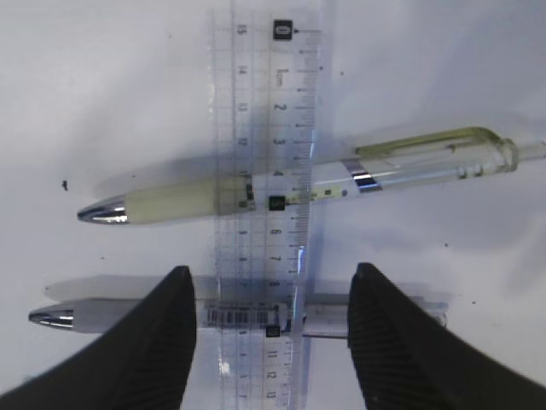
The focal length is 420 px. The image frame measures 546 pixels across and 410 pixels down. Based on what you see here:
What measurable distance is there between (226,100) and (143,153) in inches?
1.24

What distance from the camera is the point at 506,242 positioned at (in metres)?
0.15

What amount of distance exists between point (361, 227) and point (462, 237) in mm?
38

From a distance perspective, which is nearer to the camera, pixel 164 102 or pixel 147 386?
pixel 147 386

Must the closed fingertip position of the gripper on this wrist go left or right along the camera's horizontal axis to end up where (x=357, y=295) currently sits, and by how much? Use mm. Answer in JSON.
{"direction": "right", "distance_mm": 23}

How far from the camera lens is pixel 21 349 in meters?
0.16

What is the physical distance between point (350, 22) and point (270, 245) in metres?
0.07

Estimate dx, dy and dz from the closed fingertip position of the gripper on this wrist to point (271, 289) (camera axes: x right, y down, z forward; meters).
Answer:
(0.000, 0.009, 0.023)

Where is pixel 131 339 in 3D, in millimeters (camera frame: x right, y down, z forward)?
(-27, 29, 80)

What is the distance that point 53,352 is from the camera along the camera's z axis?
0.524 ft

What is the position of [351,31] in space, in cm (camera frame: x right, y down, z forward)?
(2.3, -4.6, 12.3)

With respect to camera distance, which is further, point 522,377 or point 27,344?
point 27,344

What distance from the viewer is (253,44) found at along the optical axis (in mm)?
122

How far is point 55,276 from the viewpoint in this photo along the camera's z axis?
14.7cm

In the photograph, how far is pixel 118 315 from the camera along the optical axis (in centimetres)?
14.5

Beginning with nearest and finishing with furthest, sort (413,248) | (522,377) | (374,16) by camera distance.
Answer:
1. (522,377)
2. (374,16)
3. (413,248)

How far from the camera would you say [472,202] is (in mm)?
147

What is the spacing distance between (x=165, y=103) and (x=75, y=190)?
41mm

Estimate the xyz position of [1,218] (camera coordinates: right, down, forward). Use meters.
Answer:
(-0.089, 0.010, 0.138)

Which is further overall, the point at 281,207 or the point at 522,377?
the point at 281,207

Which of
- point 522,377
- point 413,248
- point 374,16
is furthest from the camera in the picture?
point 413,248

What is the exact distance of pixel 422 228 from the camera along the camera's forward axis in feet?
0.49

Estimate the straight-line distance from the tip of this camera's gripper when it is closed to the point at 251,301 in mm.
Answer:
29

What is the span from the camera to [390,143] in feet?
0.44

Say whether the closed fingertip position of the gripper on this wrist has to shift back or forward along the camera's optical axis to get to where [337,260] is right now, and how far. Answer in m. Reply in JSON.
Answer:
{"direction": "forward", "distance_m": 0.031}

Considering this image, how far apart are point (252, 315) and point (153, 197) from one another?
0.05m
